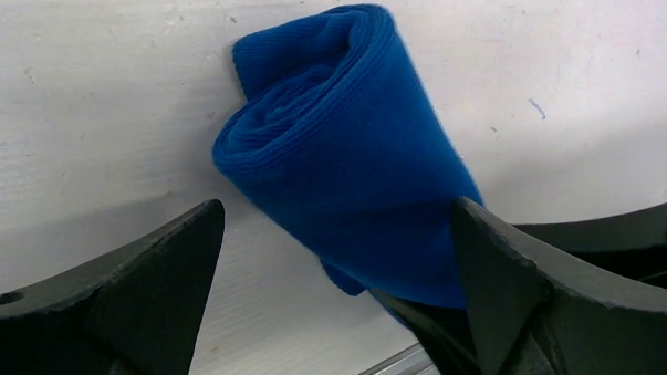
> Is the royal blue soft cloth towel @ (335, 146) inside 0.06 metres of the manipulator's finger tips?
Yep.
